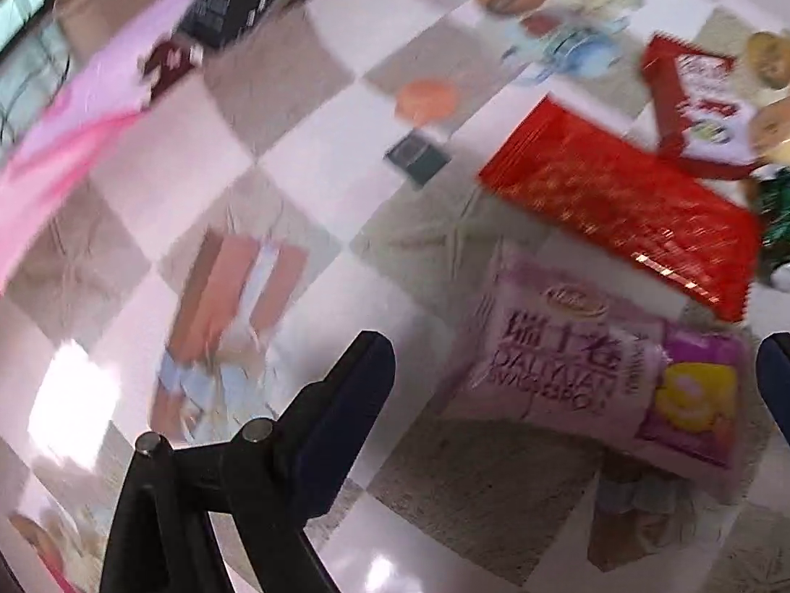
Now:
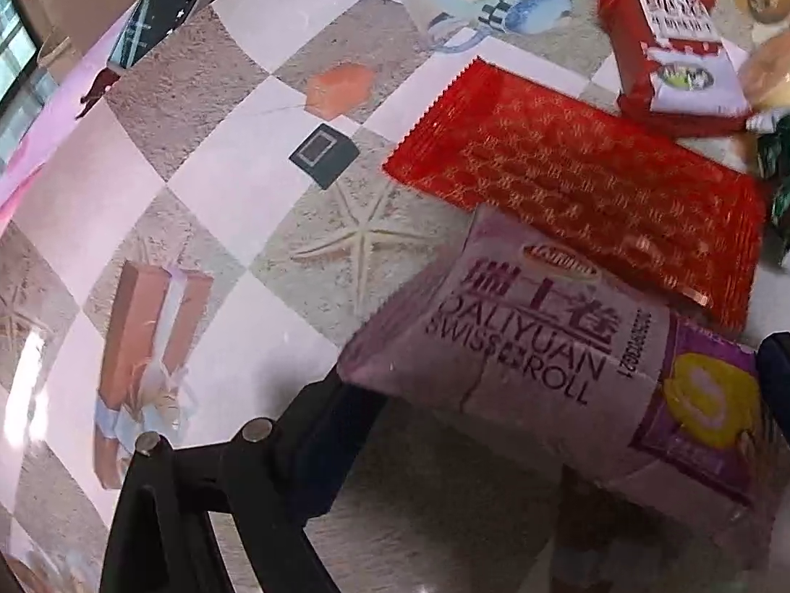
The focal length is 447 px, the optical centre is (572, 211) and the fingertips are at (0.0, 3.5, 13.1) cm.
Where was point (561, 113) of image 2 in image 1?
[614, 149]
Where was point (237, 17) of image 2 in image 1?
[328, 19]
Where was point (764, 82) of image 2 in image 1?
[768, 140]
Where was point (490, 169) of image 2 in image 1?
[558, 189]
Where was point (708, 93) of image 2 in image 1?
[726, 146]
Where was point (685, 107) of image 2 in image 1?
[707, 156]
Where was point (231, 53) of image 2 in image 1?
[323, 52]
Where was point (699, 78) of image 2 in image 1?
[721, 134]
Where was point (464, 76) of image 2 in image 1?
[539, 109]
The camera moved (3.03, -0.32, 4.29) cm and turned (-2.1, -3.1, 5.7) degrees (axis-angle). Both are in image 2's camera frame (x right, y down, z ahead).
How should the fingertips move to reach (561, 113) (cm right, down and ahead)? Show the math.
Match in image 1: (614, 149)
Lens distortion: small
With the camera's turn undone = (614, 149) rotated by (2.1, 3.1, -5.7) degrees = (632, 127)
Shift in x = 632 - 561 = 71 px
Pixels from centre = 632 - 572 = 60 px
Depth = (focal length * move right - pixels from centre * move ahead) / shift = (447 * 3.03 - 60 * 4.29) / 71 = (1354.41 - 257.4) / 71 = 1097.01 / 71 = 15.5 cm
Right of the camera = (x - centre x) * depth / focal length = (561 - 572) * 15.5 / 447 = -0.4 cm
Down from the camera = (y - centre y) * depth / focal length = (113 - 211) * 15.5 / 447 = -3.4 cm
From the fingertips = (right, down, depth) - fingertips = (-0.4, -3.4, 15.5) - (0.0, 3.5, 13.1) = (-0.4, -6.9, 2.4) cm
Would closing now pinch that exact spot? no
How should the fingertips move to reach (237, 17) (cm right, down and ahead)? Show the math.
Match in image 1: (328, 19)
Lens distortion: too large to triangulate
Depth by eye ~ 14.9 cm
Right of the camera ~ -15.6 cm
Down from the camera ~ -9.0 cm
From the fingertips = (right, down, depth) - fingertips = (-15.6, -9.0, 14.9) - (0.0, 3.5, 13.1) = (-15.6, -12.5, 1.8) cm
Would closing now pinch that exact spot? no
